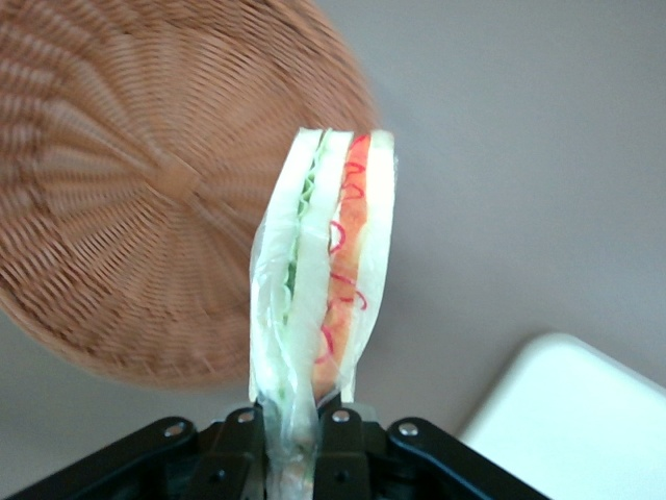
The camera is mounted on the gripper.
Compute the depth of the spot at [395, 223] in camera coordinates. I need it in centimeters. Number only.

31.7

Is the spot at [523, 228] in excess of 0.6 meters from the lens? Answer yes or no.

no

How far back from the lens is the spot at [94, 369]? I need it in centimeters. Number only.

28.8

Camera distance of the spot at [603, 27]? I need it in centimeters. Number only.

28.7

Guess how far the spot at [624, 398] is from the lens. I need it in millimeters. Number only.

341

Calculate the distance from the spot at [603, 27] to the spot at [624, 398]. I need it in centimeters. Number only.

29.4

